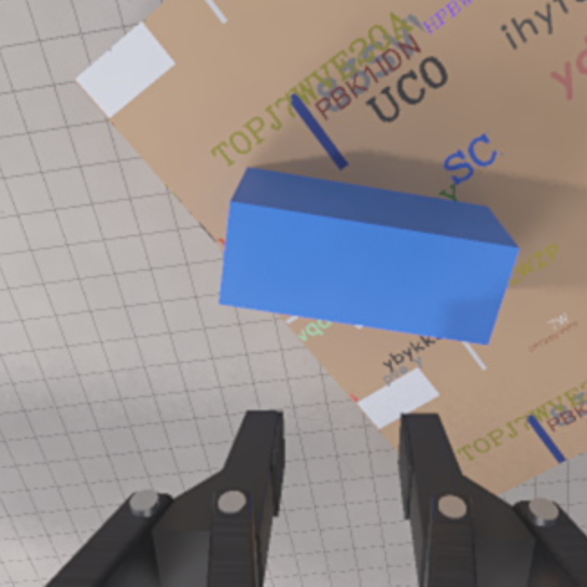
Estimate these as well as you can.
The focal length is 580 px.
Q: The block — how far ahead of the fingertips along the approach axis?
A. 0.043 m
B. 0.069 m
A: A
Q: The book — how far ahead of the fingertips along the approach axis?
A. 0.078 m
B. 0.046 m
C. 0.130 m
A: A
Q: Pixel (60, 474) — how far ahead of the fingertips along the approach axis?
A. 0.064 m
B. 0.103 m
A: B
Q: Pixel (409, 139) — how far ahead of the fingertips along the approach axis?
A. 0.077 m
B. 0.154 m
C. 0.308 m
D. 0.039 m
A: A
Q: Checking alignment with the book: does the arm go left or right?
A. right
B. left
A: A
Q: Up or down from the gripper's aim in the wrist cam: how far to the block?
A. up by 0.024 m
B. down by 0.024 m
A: A
